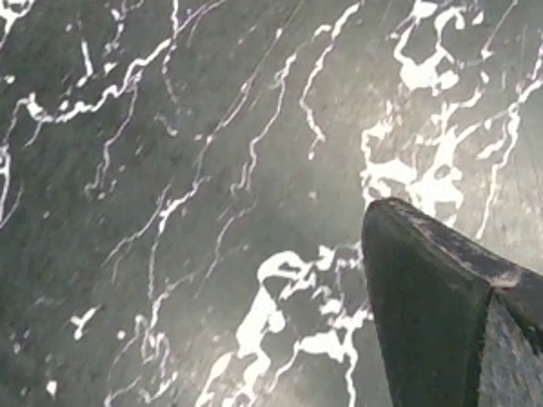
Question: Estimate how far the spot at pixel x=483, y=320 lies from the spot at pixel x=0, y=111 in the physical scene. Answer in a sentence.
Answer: The 3D distance between the spot at pixel x=0, y=111 and the spot at pixel x=483, y=320 comes to 13.0 inches.

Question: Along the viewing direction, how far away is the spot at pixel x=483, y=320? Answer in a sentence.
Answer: The estimated depth of the spot at pixel x=483, y=320 from the camera is 3.9 inches.

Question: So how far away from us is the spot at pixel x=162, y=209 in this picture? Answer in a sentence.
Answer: The photo places the spot at pixel x=162, y=209 at a depth of 14.7 inches.

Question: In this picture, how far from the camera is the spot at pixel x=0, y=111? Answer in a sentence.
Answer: The photo places the spot at pixel x=0, y=111 at a depth of 15.0 inches.

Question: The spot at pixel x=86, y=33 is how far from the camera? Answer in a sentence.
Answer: The camera sees the spot at pixel x=86, y=33 at a depth of 14.8 inches.

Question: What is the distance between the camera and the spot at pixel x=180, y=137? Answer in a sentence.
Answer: From where the picture was taken, the spot at pixel x=180, y=137 is about 14.6 inches away.

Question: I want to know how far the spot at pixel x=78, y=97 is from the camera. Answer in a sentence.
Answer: From the viewpoint of this photo, the spot at pixel x=78, y=97 is 14.8 inches away.

